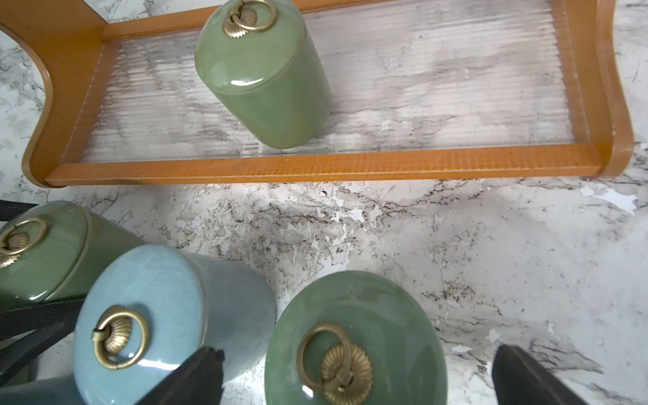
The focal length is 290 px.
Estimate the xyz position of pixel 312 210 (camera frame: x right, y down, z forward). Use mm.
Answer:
(-8, 6, 240)

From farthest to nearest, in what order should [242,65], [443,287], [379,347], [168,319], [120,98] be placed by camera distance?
[120,98]
[443,287]
[242,65]
[168,319]
[379,347]

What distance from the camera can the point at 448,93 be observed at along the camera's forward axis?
233 mm

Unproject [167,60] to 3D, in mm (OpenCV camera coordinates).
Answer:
(-174, -149, 344)

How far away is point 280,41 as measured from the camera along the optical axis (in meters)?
0.17

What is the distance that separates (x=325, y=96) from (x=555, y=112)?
6.85 inches

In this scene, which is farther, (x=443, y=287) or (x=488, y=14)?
(x=488, y=14)

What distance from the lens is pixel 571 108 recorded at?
0.651 ft

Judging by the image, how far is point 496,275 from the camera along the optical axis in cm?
18.7

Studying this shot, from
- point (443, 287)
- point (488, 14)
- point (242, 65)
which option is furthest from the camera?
point (488, 14)

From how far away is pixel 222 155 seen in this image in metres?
0.28

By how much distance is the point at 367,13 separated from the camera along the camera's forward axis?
28.0 cm

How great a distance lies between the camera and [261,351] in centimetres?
21.2

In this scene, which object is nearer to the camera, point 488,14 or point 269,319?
point 269,319

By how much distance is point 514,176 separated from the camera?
18.4cm

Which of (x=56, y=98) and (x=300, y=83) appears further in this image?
(x=56, y=98)

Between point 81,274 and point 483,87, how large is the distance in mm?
310

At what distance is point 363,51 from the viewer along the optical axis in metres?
0.27

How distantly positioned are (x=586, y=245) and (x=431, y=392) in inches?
5.99

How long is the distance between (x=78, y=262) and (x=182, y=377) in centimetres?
16.0

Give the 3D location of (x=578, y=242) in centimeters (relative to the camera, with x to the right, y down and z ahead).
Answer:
(16.8, 2.4, 17.7)

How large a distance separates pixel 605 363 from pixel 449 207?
123mm

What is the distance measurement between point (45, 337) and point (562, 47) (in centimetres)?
39.8
